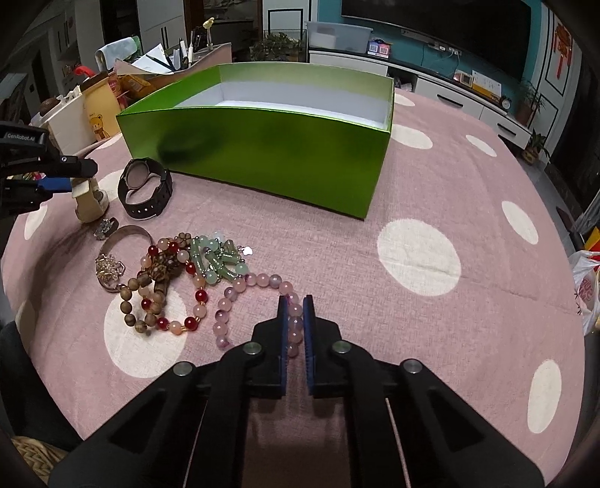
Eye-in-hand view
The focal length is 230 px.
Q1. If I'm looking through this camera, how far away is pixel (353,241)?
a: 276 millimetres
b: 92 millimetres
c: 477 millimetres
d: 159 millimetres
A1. d

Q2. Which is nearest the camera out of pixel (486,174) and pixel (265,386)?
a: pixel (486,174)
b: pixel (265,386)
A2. b

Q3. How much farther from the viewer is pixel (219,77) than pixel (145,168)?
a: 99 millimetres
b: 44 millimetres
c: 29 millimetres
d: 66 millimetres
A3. a

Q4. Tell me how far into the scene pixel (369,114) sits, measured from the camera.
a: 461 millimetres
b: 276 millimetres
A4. b

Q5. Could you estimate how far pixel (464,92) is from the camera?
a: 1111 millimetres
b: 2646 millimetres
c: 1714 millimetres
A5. a

